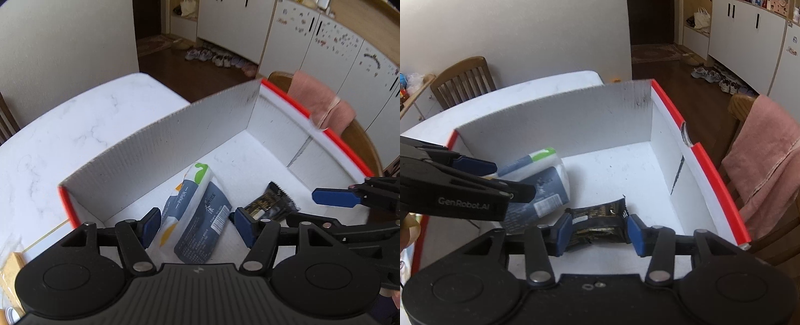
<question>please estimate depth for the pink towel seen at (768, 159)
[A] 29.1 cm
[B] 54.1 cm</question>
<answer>A</answer>
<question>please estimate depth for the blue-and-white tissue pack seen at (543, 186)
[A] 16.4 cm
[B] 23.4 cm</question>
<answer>B</answer>
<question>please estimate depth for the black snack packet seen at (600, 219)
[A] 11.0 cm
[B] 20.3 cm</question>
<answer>B</answer>
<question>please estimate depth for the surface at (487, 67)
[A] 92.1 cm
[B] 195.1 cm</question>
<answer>A</answer>
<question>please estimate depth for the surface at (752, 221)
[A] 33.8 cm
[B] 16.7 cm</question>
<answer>A</answer>
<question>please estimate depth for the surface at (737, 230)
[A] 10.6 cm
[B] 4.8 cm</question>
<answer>A</answer>
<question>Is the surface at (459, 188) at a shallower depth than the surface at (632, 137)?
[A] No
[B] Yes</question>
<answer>B</answer>
